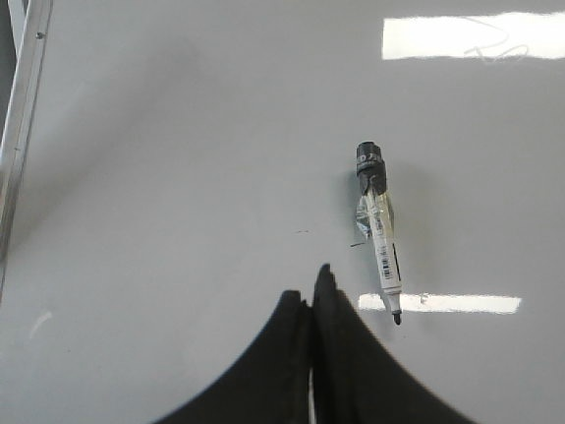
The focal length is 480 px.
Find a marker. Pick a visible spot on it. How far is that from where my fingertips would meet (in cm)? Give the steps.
Where the fingertips would meet: pixel (313, 354), depth ~ 11.6 cm
Marker: pixel (369, 164), depth ~ 36.0 cm
Forward = object depth - fingertip depth = 36.0 - 11.6 = 24.4 cm
Right of the fingertips ~ 4.1 cm
Down from the fingertips ~ -7.1 cm
Distance = sqrt(forward**2 + right**2 + down**2) = sqrt(24.4**2 + 4.1**2 + (-7.1)**2) = 25.7 cm
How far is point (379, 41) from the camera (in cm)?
41.7
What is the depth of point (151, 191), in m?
0.385
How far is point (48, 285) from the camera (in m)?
0.367
